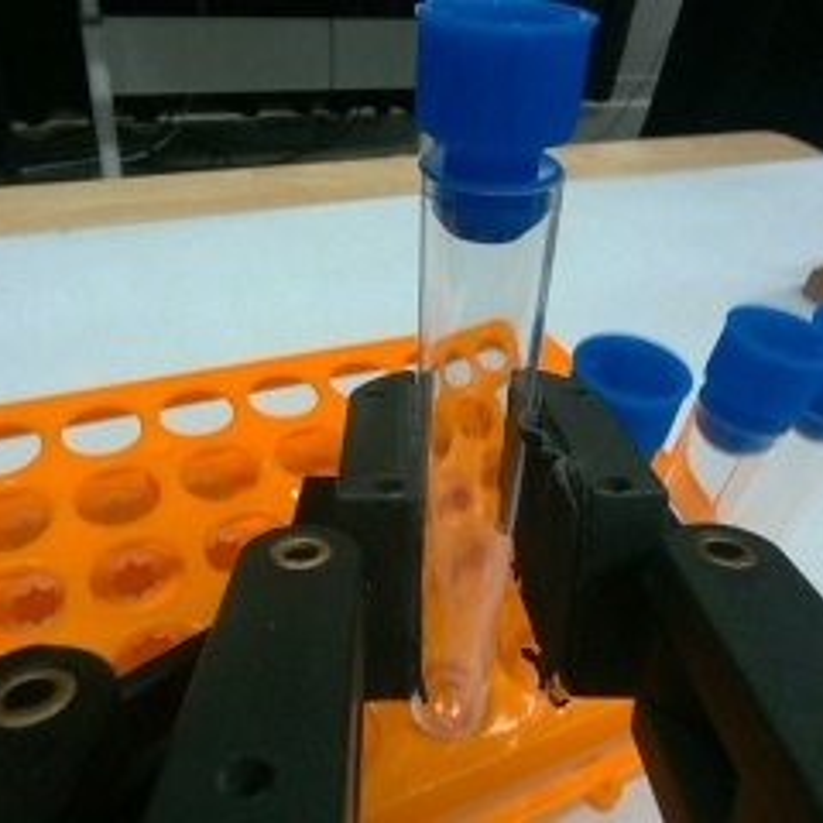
Not the length, the width: how wide is the blue cap at <773, 358>? 1.5cm
What depth would a depth sensor at the camera report for the blue-capped tube at <502, 46>? 5.7cm
Quick one: depth of the blue cap at <773, 358>? 10.4cm
how long is the thing, the blue cap at <773, 358> 2.2cm
